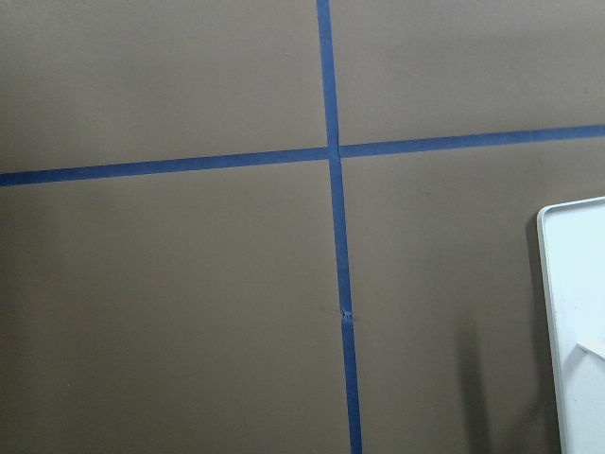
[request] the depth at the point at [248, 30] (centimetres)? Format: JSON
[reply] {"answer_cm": 34.5}
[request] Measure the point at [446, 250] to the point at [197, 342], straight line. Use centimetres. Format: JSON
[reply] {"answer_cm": 22.0}
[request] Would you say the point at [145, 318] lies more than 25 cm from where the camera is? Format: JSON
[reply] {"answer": true}
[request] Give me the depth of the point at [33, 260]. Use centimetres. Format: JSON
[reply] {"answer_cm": 35.9}
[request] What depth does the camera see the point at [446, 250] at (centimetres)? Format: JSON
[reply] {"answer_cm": 36.2}
